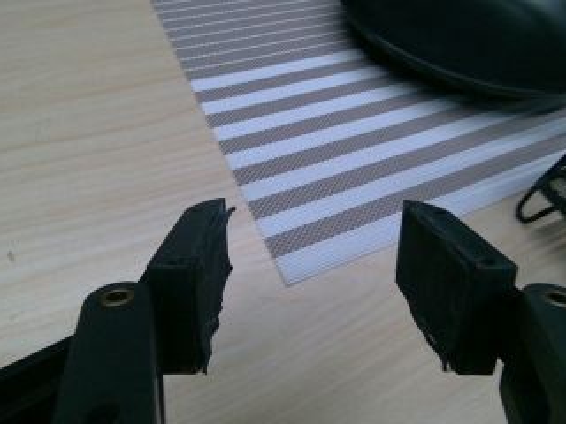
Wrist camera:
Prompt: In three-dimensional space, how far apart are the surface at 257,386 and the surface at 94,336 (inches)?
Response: 3.9 in.

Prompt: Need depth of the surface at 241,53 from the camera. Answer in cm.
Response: 26.8 cm.

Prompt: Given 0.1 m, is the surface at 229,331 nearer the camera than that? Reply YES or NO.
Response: NO.

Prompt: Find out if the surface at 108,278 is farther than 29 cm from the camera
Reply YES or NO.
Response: NO.

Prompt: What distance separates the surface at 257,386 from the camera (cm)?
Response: 14.6 cm.

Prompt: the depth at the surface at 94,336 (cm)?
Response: 6.0 cm.

